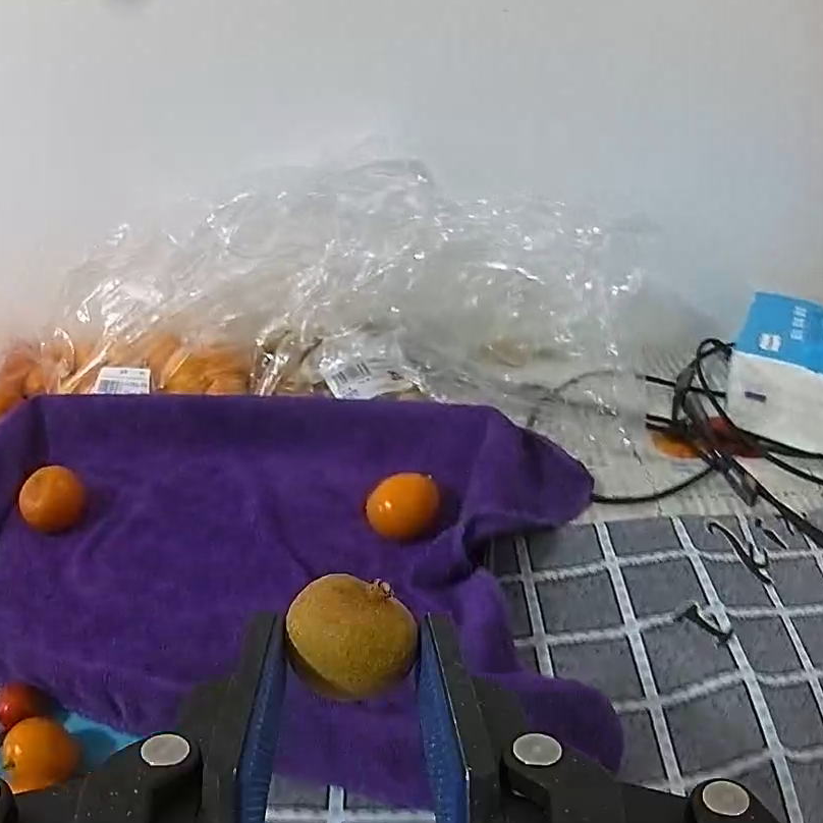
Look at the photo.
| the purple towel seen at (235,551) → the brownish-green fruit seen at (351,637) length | 215 millimeters |
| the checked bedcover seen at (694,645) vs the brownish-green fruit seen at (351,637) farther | the checked bedcover |
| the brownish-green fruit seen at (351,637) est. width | 24 millimeters |
